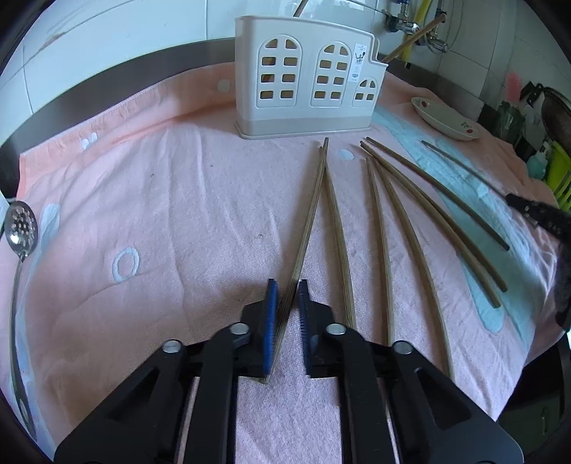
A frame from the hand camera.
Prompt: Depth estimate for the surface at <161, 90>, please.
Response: ~22.1 centimeters

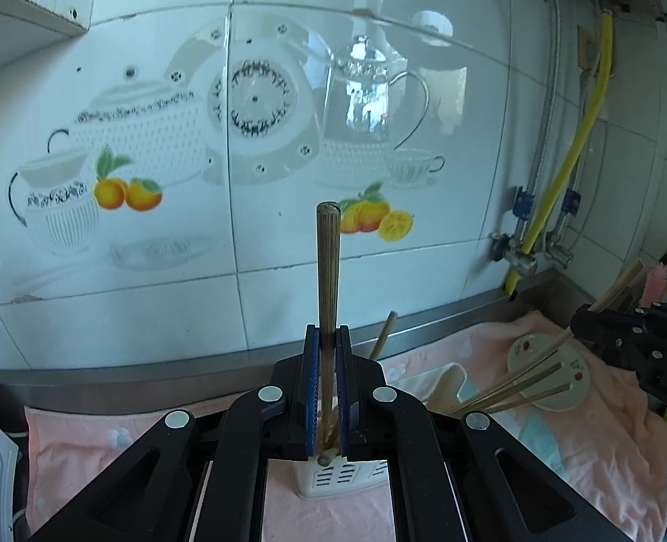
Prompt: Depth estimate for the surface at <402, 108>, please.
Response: ~26.0 centimeters

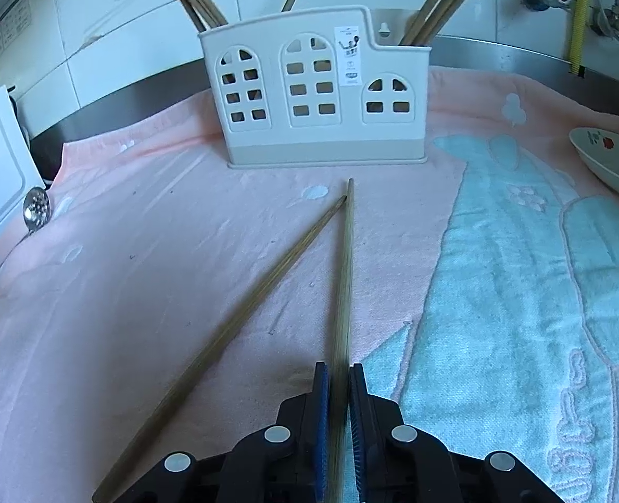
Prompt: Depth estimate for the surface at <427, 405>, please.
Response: ~10.9 centimeters

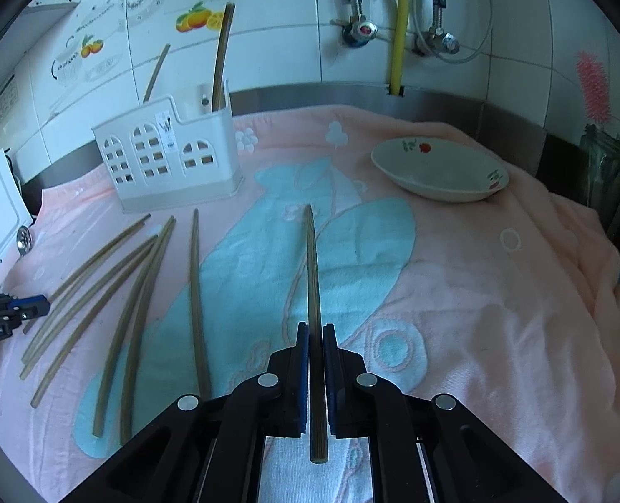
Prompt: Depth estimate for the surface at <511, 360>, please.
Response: ~11.3 centimeters

